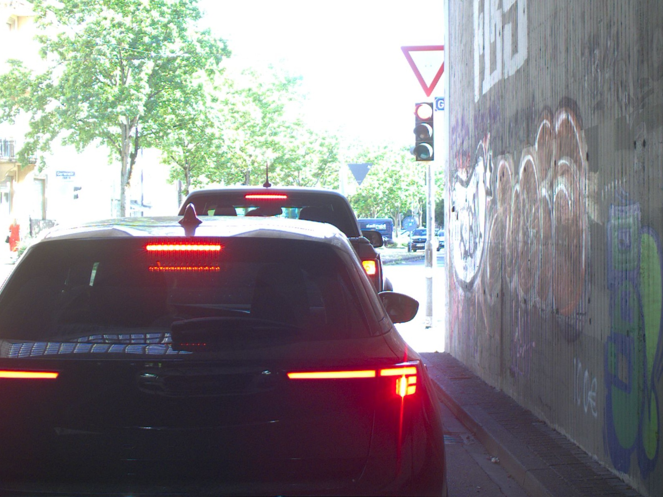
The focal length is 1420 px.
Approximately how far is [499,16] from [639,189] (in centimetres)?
540

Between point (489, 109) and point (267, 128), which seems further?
point (267, 128)

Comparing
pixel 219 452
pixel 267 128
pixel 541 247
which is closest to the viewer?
pixel 219 452

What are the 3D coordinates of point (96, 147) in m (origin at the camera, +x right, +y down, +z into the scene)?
(-10.24, -4.39, 61.76)

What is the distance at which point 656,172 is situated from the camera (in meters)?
7.18

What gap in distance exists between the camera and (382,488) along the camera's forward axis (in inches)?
172

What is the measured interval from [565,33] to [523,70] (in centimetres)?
179

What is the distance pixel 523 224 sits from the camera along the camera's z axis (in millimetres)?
11448

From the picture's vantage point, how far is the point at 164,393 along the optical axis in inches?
167

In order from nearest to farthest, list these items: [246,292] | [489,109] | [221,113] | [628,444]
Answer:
[246,292], [628,444], [489,109], [221,113]

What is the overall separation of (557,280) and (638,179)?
244cm

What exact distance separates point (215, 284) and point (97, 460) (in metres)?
0.81

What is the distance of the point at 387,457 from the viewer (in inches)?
175

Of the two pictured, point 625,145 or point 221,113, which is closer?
point 625,145

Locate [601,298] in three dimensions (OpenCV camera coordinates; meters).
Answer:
(1.63, 0.30, 8.60)

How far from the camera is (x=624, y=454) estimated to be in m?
7.96

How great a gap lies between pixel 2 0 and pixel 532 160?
2089 inches

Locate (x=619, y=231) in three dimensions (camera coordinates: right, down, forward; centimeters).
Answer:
(165, -10, 818)

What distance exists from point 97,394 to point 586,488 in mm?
4190

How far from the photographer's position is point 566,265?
31.8 ft

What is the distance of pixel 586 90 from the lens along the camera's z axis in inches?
355

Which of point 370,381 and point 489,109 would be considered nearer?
point 370,381

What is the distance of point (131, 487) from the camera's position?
4255 mm
